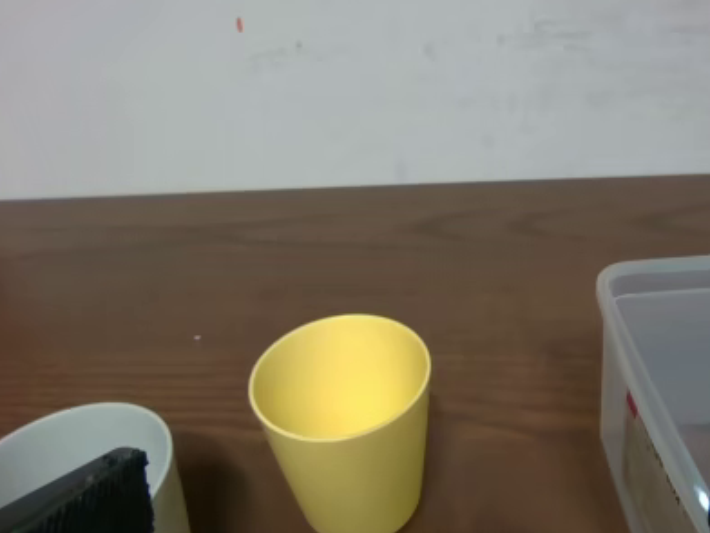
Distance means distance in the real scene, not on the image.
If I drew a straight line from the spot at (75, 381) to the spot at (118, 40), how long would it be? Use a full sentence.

Taking depth into account, the spot at (75, 381) and the spot at (118, 40) are 33.3 cm apart.

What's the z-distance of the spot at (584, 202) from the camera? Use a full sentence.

The camera's distance to the spot at (584, 202) comes out to 52.8 cm.

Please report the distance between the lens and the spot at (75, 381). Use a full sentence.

Relative to the camera, the spot at (75, 381) sits at a depth of 39.8 cm.

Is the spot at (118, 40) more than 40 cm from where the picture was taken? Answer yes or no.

yes

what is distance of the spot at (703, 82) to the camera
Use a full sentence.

Along the camera's viewing axis, the spot at (703, 82) is 50.8 cm out.

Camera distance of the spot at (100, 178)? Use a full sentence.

From where the picture was taken, the spot at (100, 178) is about 64.8 cm away.

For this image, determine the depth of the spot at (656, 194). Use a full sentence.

The spot at (656, 194) is at a depth of 52.6 cm.

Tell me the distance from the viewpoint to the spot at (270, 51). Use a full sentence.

From the lens, the spot at (270, 51) is about 55.5 cm away.

